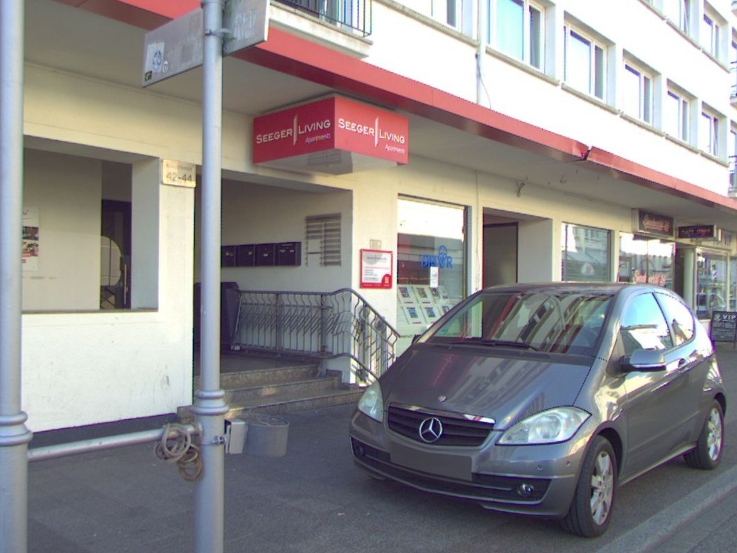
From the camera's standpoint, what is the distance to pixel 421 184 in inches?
406

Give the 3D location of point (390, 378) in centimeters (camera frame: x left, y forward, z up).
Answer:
(-15, 516, -72)

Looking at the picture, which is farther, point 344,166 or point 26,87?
point 344,166

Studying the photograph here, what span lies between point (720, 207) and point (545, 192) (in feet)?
22.9

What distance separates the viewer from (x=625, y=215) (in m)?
16.5

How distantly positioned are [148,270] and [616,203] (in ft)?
39.4

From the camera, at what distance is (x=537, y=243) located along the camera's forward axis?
14056 mm

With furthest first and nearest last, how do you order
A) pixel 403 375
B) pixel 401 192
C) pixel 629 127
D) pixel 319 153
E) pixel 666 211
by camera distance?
1. pixel 666 211
2. pixel 629 127
3. pixel 401 192
4. pixel 319 153
5. pixel 403 375

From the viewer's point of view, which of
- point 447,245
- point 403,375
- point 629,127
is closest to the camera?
point 403,375

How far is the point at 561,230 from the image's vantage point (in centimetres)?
1397

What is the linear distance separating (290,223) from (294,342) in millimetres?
1642

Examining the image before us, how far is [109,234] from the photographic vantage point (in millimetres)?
8466

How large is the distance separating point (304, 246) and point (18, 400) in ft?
16.0

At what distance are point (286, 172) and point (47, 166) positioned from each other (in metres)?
2.88

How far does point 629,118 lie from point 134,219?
13001 millimetres

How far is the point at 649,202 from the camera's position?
16.9 metres

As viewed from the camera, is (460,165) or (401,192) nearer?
(401,192)

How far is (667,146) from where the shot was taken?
18618 millimetres

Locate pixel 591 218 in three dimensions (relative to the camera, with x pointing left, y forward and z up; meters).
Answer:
(-4.44, 15.06, 1.14)

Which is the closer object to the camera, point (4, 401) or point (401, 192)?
point (4, 401)

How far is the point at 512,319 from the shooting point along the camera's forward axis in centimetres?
688

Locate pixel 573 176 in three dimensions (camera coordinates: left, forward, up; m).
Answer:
(-3.53, 12.93, 1.68)

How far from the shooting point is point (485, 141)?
31.7ft
